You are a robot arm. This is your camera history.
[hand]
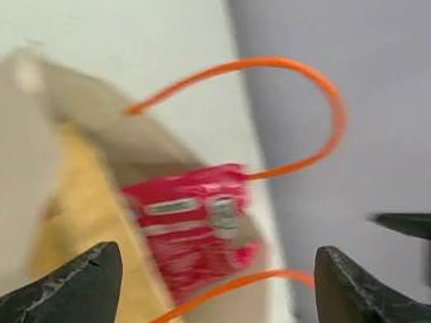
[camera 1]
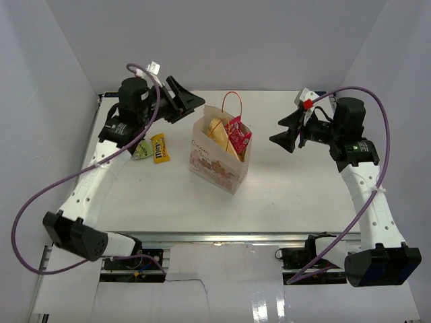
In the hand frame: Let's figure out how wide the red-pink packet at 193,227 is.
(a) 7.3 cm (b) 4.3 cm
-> a
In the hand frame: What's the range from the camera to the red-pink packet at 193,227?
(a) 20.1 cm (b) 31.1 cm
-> b
